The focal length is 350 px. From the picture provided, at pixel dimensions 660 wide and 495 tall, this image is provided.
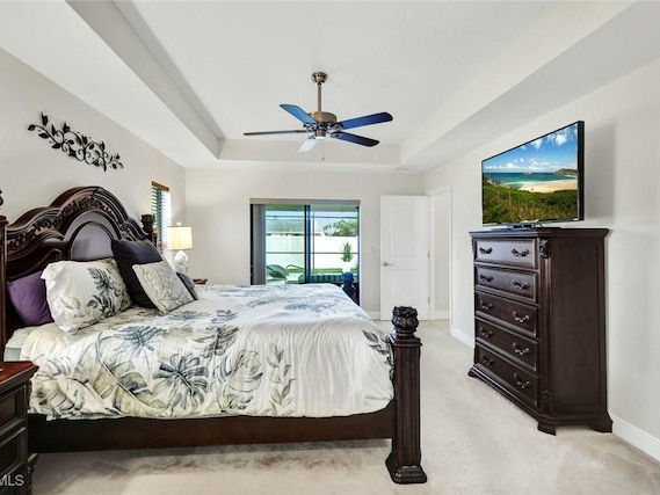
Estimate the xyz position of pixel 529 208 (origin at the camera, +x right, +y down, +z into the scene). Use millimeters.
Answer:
(1542, -306, 2748)

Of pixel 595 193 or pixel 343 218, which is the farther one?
pixel 343 218

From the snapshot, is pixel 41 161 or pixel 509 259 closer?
pixel 41 161

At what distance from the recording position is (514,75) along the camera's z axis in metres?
2.44

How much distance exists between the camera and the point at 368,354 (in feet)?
6.06

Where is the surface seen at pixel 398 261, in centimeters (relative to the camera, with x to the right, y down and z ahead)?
(104, 21, 535)

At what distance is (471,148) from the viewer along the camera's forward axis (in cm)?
408

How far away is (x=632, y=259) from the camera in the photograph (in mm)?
2249

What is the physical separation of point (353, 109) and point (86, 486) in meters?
3.54

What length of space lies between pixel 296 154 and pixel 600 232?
11.3ft

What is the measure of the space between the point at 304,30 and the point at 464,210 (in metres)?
2.97

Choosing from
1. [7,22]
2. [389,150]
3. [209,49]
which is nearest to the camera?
[7,22]

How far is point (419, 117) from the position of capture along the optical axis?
12.6ft

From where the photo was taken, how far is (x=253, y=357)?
71.4 inches

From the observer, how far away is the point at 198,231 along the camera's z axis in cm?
509

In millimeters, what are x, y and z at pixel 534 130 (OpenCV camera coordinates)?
(1809, -1042, 3153)

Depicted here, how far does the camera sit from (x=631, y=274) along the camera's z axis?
2.26 meters

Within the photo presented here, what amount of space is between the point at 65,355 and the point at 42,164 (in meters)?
1.31

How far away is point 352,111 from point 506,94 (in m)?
1.51

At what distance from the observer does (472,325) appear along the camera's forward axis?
13.7ft

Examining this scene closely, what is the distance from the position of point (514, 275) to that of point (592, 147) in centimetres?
103

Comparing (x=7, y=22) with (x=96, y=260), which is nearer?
(x=7, y=22)

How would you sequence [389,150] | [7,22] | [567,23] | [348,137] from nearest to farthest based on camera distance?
1. [7,22]
2. [567,23]
3. [348,137]
4. [389,150]
